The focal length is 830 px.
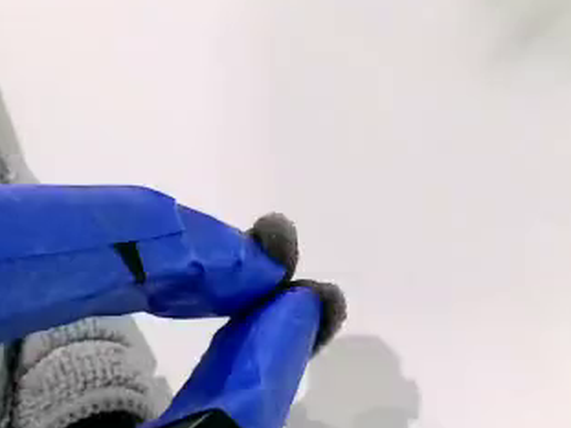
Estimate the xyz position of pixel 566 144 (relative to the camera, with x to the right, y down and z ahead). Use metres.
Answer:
(0.058, -0.014, 0.166)

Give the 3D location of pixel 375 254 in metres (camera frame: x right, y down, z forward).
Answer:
(0.020, 0.009, 0.182)

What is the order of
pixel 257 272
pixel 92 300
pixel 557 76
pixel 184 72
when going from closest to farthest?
pixel 92 300 < pixel 257 272 < pixel 557 76 < pixel 184 72

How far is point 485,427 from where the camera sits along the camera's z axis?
0.159m

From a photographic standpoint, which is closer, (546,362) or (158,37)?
(546,362)

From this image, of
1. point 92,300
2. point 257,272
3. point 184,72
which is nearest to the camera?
point 92,300

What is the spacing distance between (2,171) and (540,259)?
15.8 centimetres

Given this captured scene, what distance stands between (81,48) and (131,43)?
1.8 cm

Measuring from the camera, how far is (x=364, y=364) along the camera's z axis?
0.576 feet

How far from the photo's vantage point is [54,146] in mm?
242

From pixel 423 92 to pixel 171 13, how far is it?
84mm

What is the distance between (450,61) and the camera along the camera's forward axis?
186 millimetres

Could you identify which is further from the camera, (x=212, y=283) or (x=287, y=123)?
(x=287, y=123)

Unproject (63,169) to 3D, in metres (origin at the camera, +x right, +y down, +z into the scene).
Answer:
(-0.061, -0.012, 0.237)

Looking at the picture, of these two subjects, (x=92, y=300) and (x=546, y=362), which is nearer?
(x=92, y=300)

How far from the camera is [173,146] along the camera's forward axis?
0.220m

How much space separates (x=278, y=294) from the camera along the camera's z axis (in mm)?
133

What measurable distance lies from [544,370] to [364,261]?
0.046 m

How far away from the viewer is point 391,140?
188mm

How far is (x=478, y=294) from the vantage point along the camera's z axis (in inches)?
6.59

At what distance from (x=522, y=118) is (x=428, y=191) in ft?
0.084

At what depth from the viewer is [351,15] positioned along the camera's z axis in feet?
0.669

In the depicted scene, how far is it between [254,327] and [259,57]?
10.8 cm
